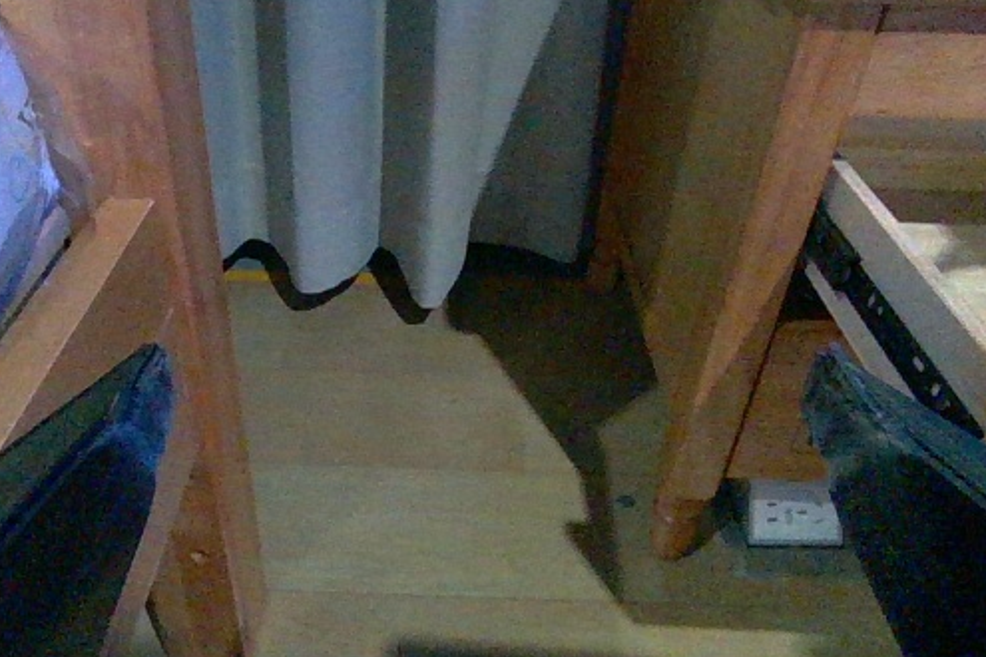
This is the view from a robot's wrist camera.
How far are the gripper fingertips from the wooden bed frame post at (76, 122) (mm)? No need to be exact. 285 mm
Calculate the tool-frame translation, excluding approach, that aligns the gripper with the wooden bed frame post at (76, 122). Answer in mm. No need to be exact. left by 151 mm and down by 65 mm
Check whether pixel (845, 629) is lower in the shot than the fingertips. yes
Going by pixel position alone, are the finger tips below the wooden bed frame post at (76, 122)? yes
